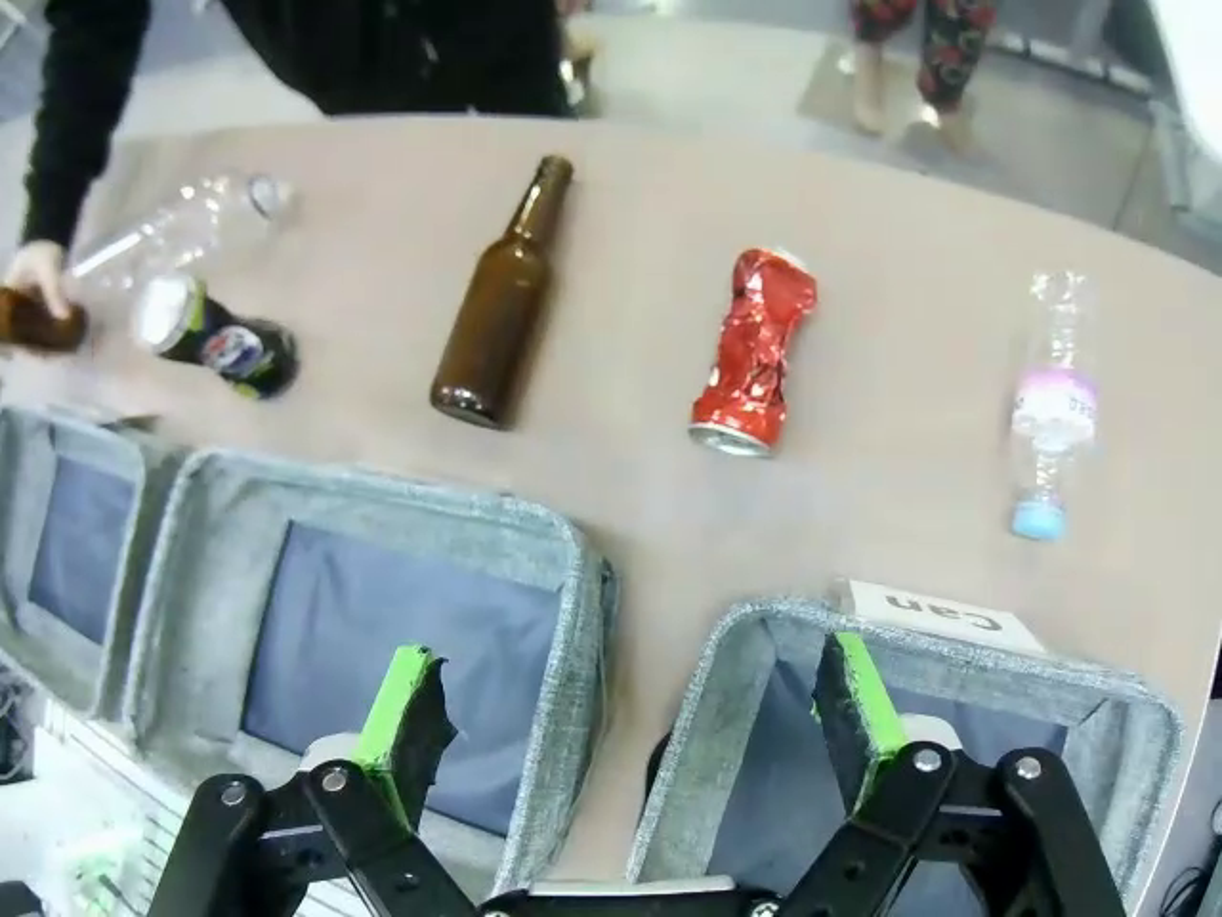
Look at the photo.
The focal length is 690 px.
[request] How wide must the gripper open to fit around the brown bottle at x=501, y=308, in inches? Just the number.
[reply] 2.0
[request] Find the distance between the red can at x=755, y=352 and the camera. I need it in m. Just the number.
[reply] 0.393
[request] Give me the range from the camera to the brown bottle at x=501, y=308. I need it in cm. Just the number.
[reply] 42.6
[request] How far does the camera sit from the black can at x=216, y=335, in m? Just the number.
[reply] 0.420
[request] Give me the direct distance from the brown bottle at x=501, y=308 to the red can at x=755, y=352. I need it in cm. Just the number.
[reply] 16.0
